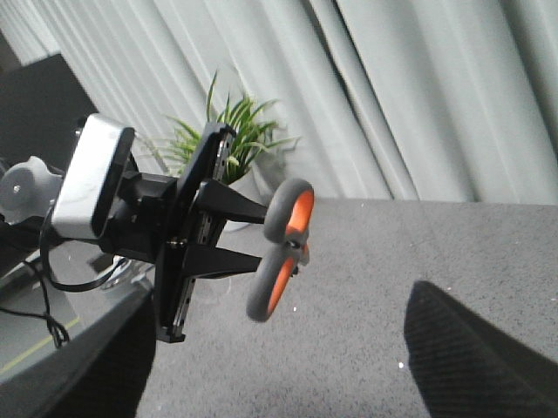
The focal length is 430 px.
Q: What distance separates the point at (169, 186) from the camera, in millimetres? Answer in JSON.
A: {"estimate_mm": 286}
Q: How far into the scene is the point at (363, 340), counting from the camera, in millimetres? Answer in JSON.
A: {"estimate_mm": 569}
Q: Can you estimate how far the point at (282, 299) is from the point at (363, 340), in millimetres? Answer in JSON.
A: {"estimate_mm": 211}
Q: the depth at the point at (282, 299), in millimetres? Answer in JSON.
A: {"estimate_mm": 751}
